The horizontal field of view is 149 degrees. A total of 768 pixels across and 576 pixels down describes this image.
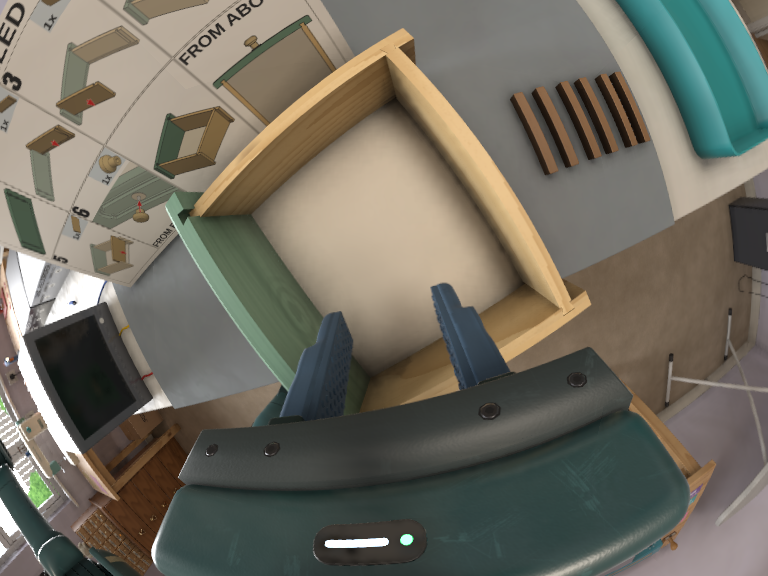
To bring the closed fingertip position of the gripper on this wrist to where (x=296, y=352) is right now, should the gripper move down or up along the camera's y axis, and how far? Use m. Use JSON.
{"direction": "down", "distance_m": 0.035}

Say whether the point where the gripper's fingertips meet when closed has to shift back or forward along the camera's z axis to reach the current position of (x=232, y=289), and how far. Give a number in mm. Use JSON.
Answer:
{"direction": "forward", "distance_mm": 36}

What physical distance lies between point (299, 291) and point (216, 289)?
0.292ft

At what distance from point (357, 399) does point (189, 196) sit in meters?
0.223

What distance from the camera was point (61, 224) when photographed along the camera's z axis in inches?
6.86

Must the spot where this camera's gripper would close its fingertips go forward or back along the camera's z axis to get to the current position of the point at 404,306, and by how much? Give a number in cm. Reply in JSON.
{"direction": "forward", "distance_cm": 11.6}

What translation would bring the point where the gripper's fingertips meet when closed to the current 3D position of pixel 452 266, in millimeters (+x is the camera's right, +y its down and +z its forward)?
(57, -33, 101)

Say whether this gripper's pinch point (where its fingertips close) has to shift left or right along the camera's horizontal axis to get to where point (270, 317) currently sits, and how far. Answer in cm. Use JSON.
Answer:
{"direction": "left", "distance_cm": 8.9}

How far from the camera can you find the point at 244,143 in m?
0.230

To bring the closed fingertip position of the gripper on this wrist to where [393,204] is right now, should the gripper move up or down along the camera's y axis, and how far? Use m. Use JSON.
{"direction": "up", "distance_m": 0.086}

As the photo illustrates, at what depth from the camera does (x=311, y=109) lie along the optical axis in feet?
0.543

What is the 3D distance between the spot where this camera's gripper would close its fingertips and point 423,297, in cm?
11.6

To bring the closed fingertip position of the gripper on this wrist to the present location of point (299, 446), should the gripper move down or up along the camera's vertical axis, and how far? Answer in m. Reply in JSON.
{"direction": "down", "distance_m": 0.022}

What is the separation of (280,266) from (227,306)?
8.0 cm

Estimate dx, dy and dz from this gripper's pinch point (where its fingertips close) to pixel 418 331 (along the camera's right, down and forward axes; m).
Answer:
(0.029, 0.027, 0.120)

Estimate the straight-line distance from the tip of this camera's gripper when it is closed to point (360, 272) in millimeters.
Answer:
119

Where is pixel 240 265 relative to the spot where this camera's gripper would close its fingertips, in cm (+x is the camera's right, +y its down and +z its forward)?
(-11.5, -3.1, 5.8)

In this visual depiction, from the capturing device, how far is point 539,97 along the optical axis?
0.202 meters

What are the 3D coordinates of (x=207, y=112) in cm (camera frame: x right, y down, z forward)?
(-14.7, -14.6, 18.3)

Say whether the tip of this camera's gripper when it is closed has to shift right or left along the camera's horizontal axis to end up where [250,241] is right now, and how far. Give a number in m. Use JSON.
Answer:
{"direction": "left", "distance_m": 0.121}
